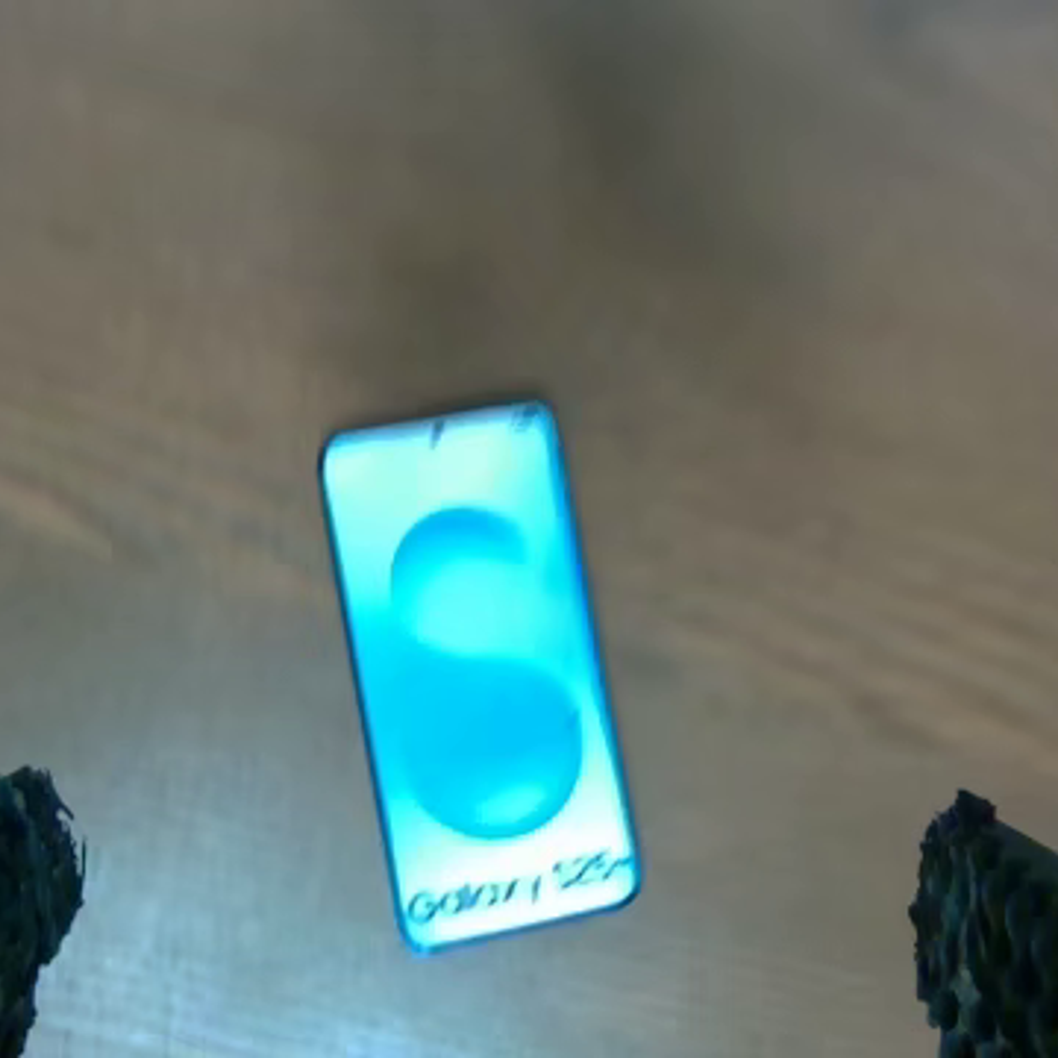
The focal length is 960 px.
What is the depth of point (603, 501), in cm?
30.8
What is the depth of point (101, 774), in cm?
28.1
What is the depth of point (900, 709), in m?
0.315
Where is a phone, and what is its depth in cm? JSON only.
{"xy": [498, 777], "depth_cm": 28.8}
